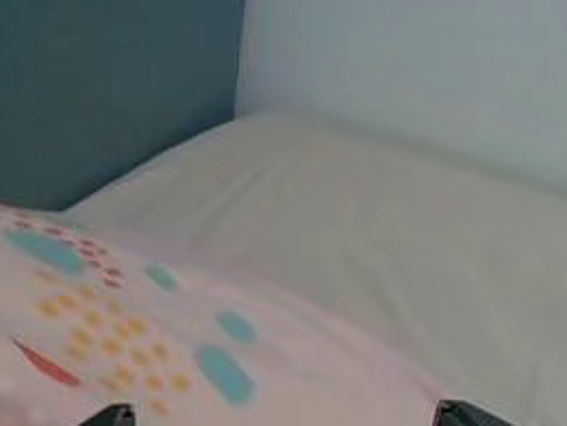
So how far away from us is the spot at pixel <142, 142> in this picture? About 81.6 centimetres from the camera.
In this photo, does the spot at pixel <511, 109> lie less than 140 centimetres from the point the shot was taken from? yes
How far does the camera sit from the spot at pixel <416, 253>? About 78.3 centimetres.
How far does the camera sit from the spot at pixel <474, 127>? The depth is 87.5 centimetres.
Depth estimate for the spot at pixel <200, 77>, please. Depth: 87.6 centimetres.
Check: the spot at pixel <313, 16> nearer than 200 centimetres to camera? yes
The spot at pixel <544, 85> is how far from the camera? 84.4 centimetres, roughly.
